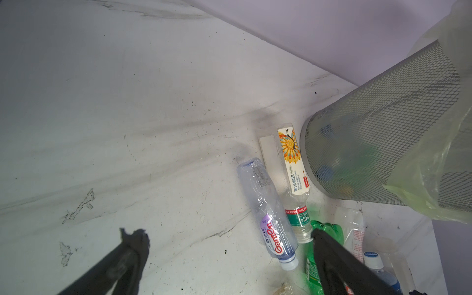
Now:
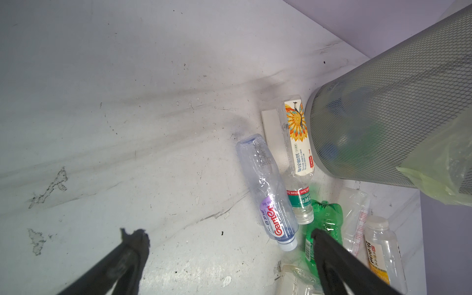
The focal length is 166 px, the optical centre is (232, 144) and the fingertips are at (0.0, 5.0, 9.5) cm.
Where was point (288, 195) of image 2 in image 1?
[287, 214]
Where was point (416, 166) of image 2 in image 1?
[399, 183]
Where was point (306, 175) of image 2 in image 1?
[302, 194]
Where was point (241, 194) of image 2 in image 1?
[243, 214]
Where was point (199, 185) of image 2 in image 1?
[204, 205]
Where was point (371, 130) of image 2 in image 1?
[360, 152]
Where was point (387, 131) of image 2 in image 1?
[373, 152]
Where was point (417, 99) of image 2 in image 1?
[394, 123]
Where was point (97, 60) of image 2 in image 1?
[124, 102]
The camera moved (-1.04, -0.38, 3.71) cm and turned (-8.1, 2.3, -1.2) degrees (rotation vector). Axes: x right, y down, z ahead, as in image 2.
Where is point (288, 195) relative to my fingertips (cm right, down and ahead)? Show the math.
Same point in image 1: (287, 214)
Lens distortion: small
Without the rotation = (287, 214) rotated by (8.1, -2.3, 1.2) degrees = (276, 188)
Parallax in x = 276 - 288 = -12 px
Pixels from centre = 276 - 232 = 44 px
Depth = (focal length * move right - pixels from centre * move ahead) / parallax = (166 * (-1.04) - 44 * 3.71) / (-12) = (-172.64 - 163.24) / (-12) = -335.88 / (-12) = 28.0 cm
Right of the camera ~ 9.4 cm
Down from the camera ~ 8.0 cm
Offset = (right, down, depth) - fingertips = (9.4, 8.0, 28.0) - (0.0, 5.0, 9.5) = (9.4, 3.0, 18.5) cm
Between the fingers? no
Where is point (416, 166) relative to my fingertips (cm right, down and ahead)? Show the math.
Same point in image 1: (399, 183)
Lens distortion: small
Without the rotation = (399, 183) rotated by (8.1, -2.3, 1.2) degrees = (382, 161)
Parallax in x = 382 - 416 = -34 px
Pixels from centre = 382 - 232 = 150 px
Depth = (focal length * move right - pixels from centre * move ahead) / parallax = (166 * (-1.04) - 150 * 3.71) / (-34) = (-172.64 - 556.5) / (-34) = -729.14 / (-34) = 21.4 cm
Right of the camera ~ 23.8 cm
Down from the camera ~ 2.6 cm
Offset = (right, down, depth) - fingertips = (23.8, 2.6, 21.4) - (0.0, 5.0, 9.5) = (23.8, -2.4, 11.9) cm
Between the fingers? no
